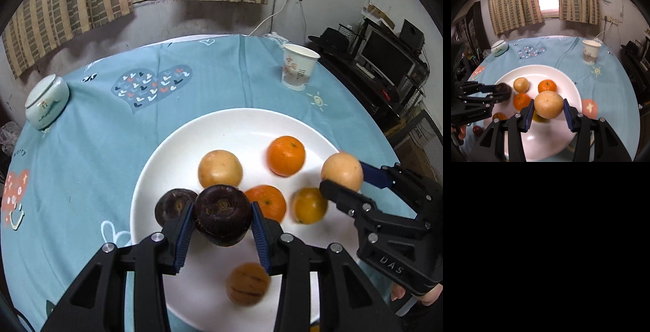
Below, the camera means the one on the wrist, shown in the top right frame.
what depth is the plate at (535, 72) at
About 9.2 inches.
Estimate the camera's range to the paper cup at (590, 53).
About 8.8 inches.
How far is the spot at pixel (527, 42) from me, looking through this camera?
About 18.2 inches.
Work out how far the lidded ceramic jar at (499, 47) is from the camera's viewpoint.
About 15.7 inches.
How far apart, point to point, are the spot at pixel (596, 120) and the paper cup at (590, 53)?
About 9.1 inches.
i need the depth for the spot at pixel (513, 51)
About 15.7 inches.
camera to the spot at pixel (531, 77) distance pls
About 9.2 inches.
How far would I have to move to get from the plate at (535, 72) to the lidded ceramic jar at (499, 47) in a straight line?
About 15.2 inches.
